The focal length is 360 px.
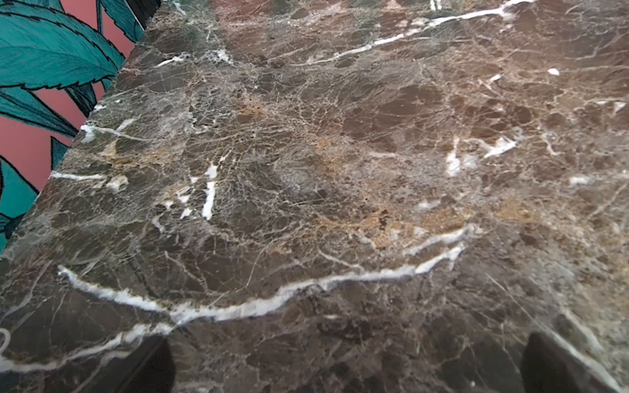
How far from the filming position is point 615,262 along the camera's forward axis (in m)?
0.159

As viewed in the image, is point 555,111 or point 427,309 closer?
point 427,309

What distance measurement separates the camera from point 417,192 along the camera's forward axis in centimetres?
20.0

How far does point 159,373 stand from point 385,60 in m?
0.232

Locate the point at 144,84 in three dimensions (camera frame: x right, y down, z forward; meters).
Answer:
(-0.145, -0.091, 0.313)

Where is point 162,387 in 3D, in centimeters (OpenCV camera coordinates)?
(-3.8, 4.5, 10.3)

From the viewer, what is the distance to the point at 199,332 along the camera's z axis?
19.0cm

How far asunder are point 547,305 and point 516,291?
13mm

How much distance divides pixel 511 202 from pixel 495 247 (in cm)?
2.7

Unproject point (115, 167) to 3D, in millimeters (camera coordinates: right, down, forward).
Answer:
(-139, -21, 266)

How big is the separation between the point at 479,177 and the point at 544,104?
0.223ft

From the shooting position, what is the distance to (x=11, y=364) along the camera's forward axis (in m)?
0.205

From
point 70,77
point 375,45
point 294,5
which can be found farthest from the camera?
point 70,77

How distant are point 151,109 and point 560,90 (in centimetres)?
29.5

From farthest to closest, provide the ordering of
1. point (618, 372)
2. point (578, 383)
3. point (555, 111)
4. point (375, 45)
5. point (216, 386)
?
1. point (375, 45)
2. point (555, 111)
3. point (216, 386)
4. point (618, 372)
5. point (578, 383)

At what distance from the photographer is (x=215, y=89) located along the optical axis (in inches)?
11.43

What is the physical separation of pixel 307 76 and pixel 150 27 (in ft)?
0.658

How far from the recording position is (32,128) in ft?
1.058

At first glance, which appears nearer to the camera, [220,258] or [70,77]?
[220,258]

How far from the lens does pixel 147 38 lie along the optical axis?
355 mm

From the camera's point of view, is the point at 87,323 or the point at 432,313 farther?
the point at 87,323

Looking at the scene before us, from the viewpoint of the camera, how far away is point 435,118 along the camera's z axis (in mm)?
224

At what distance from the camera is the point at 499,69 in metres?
0.232
